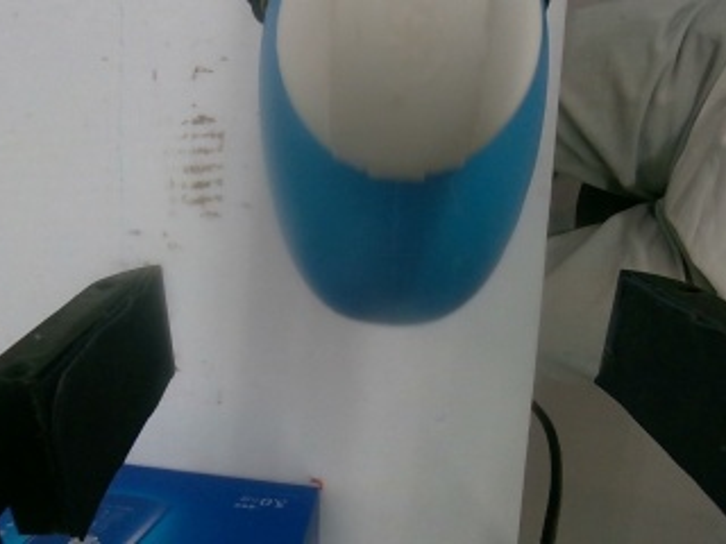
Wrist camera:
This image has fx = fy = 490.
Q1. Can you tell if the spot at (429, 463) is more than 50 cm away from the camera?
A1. Nope.

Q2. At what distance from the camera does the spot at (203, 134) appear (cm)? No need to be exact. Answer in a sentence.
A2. The depth of the spot at (203, 134) is 34 cm.

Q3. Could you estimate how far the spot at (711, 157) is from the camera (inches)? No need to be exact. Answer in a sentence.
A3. From where the picture was taken, the spot at (711, 157) is about 16 in away.

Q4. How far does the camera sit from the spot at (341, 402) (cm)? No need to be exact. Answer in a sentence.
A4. The depth of the spot at (341, 402) is 35 cm.

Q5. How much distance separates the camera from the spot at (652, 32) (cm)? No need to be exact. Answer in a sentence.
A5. The range from the camera to the spot at (652, 32) is 42 cm.

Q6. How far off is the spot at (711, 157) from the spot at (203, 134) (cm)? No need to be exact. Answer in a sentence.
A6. The spot at (711, 157) lies at a distance from the spot at (203, 134) of about 39 cm.

